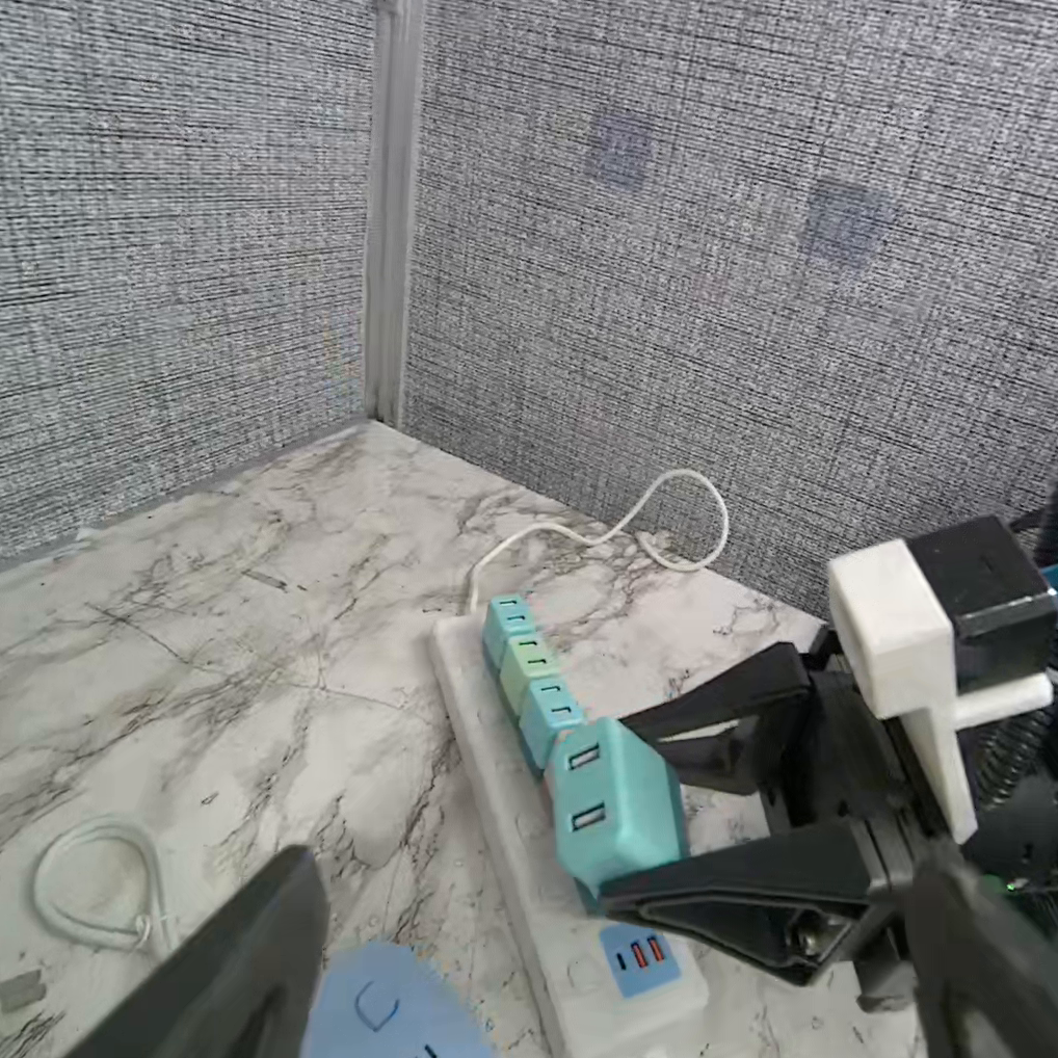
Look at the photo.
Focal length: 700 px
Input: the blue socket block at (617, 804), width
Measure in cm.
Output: about 4.2 centimetres
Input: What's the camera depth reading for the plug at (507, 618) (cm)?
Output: about 49.1 centimetres
